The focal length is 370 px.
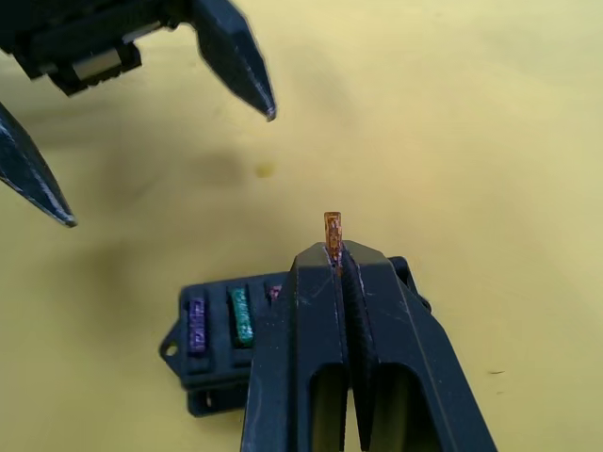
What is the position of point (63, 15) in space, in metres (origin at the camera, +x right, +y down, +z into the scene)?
(-0.090, -0.079, 0.138)

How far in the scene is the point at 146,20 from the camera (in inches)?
6.21

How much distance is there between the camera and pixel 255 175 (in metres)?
0.20

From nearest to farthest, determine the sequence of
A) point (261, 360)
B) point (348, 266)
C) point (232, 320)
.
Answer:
point (261, 360)
point (348, 266)
point (232, 320)

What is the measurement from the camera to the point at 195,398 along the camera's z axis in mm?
134

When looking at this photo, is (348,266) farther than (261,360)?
Yes

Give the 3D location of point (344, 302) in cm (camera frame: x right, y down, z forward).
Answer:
(0.9, 1.7, 7.8)

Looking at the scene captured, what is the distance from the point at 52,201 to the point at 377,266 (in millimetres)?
102

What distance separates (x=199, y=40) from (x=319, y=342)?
144 mm

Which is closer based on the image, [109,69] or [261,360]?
[261,360]

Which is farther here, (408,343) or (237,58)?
(237,58)

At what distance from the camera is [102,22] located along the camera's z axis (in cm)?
14.7

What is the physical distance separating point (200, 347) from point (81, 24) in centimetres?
13.3

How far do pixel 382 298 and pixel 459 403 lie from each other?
0.02m

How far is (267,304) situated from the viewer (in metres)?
0.14

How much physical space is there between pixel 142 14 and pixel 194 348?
13.9 centimetres

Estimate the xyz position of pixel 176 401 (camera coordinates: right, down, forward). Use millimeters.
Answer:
(-48, 70, 142)

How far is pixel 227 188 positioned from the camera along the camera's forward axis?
0.650ft

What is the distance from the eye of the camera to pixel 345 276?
83mm

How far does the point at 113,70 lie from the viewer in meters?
0.17

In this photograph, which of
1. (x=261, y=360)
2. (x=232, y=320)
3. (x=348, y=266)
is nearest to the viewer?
(x=261, y=360)

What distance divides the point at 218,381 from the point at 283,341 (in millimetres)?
78

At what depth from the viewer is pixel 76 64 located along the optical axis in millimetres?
153
